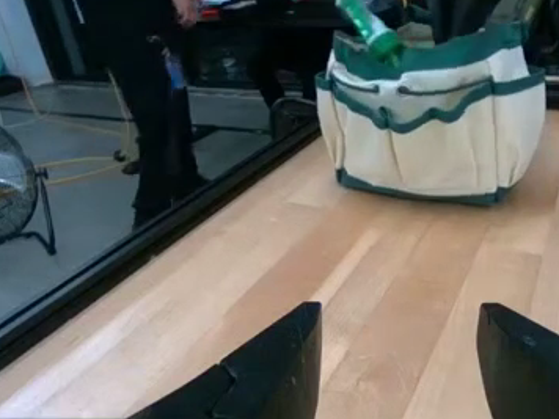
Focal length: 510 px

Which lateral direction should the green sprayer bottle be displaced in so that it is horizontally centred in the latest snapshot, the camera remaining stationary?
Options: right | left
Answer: left
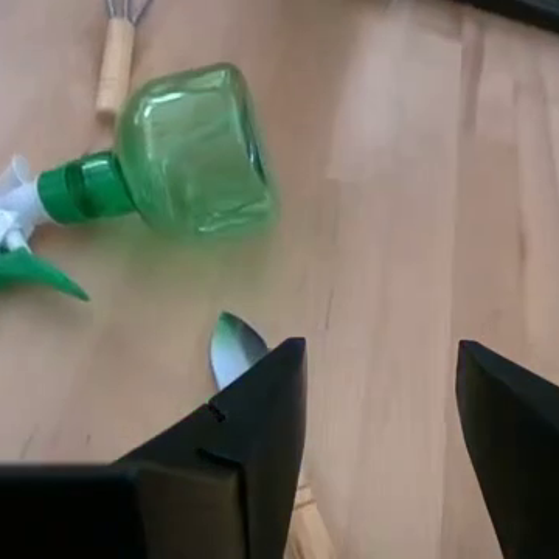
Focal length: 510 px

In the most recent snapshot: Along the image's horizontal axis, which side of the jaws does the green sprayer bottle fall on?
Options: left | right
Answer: left
